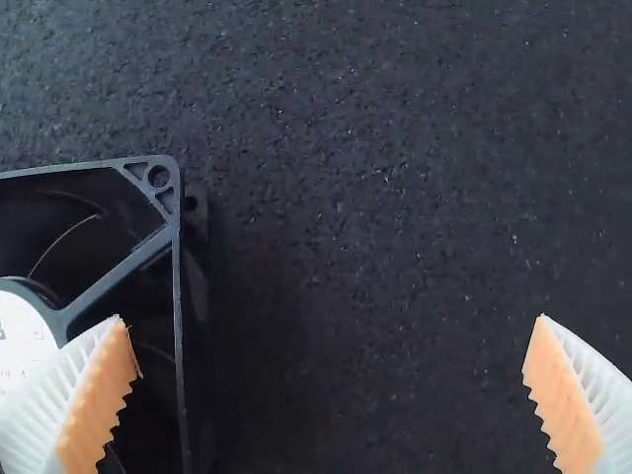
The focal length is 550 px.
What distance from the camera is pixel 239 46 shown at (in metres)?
0.154

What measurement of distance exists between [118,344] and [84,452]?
1.13 inches

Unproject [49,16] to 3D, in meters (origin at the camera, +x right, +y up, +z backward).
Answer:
(-0.100, 0.086, -0.157)

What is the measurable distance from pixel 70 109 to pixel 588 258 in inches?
6.54

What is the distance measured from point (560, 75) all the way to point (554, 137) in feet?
0.079

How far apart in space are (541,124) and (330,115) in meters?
0.065

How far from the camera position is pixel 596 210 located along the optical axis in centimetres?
14.7

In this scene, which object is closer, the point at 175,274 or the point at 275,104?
the point at 175,274

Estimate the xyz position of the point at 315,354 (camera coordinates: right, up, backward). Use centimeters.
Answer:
(-0.2, -2.7, -14.0)

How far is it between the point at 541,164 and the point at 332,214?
0.065 metres

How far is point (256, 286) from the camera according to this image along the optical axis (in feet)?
0.466

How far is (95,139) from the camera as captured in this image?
149mm

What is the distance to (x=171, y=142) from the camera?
0.149 meters

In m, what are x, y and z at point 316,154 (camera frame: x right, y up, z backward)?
(-0.002, 0.026, -0.148)

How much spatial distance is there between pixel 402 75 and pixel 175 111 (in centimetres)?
6.8

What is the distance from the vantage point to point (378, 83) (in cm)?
15.2

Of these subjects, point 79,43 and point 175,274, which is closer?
point 175,274

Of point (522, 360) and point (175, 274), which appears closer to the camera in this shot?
point (175, 274)

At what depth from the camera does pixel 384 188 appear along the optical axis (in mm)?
147

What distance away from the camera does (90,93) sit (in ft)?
0.497

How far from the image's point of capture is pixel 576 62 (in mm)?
155
